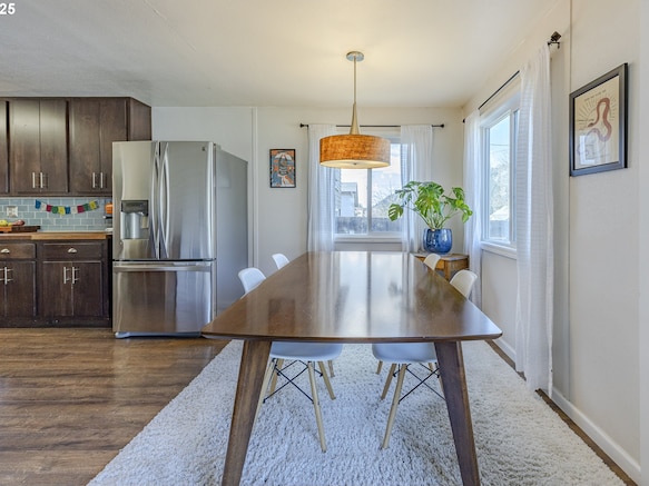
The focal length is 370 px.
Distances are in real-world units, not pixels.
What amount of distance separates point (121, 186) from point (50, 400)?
188cm

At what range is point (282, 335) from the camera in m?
1.10

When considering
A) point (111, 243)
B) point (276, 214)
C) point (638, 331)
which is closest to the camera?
point (638, 331)

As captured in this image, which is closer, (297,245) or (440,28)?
(440,28)

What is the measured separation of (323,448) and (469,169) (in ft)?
10.3

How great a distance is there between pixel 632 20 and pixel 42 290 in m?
4.82

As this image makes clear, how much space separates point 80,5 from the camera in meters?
2.28

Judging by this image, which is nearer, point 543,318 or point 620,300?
point 620,300

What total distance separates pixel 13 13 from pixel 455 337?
3237mm

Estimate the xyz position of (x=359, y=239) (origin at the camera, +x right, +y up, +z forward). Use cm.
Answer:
(41, 4, 446)

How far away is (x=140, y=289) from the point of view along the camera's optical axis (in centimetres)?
342

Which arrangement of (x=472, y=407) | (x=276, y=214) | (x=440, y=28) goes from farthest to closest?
(x=276, y=214)
(x=440, y=28)
(x=472, y=407)

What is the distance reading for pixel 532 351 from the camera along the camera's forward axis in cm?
225

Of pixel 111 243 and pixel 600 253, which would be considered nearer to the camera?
pixel 600 253

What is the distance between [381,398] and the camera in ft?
7.18

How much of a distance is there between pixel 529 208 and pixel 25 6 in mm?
3383

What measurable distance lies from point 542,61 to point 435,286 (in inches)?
62.1

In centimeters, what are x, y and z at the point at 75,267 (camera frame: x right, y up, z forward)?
(-248, -24, 368)

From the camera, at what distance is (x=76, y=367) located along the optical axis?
2742 mm

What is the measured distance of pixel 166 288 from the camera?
11.2 ft

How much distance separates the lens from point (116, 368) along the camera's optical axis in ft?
8.96

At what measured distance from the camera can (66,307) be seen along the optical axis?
3.70m

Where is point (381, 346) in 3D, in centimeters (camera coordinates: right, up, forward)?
(28, -52, 186)
